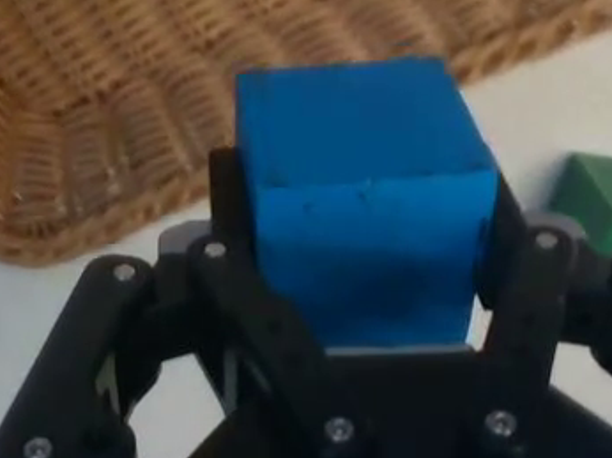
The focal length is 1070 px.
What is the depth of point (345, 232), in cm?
19.2
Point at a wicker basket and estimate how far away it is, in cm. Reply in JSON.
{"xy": [7, 117], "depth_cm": 40.6}
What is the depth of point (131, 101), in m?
0.41
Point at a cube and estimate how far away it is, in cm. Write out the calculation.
Pixel: (363, 197)
Edges: (254, 218), (495, 198)
Size in pixels = √((495 − 254)² + (218 − 198)²) = 242 px
Actual size ≈ 4.3 cm
Depth = focal length × actual size ÷ size in pixels = 1070 × 4.3 ÷ 242 = 19.0 cm
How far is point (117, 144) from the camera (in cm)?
40.2
